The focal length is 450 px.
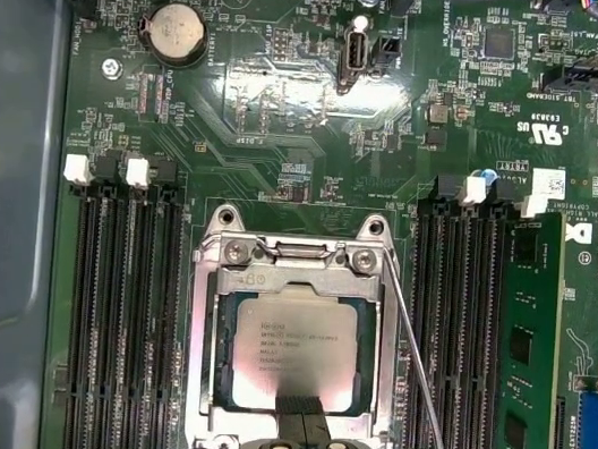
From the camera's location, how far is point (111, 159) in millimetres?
145

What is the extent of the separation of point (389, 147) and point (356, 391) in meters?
0.09

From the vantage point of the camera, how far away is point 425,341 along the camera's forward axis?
168 millimetres

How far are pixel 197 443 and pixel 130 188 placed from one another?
0.09 m

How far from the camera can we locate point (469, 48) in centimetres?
17.7

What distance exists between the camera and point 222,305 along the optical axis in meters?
0.16

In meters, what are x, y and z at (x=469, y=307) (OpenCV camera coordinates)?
(0.063, 0.031, 0.169)

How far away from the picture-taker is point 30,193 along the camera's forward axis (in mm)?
146

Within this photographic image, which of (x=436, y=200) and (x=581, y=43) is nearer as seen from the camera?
(x=436, y=200)

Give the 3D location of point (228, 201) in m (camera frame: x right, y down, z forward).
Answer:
(-0.026, -0.009, 0.166)

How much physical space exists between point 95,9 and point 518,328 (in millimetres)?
191

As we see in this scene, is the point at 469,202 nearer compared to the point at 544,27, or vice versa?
the point at 469,202

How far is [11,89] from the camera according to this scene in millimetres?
132

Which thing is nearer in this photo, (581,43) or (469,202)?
(469,202)

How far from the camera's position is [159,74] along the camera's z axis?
0.543 feet

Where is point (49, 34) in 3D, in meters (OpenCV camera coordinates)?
(-0.087, -0.067, 0.152)

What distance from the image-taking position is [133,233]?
16.0cm

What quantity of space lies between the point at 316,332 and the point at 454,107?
10.0cm

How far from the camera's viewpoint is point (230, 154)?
167 mm

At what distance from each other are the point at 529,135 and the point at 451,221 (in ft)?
0.16

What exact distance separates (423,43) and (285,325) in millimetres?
118
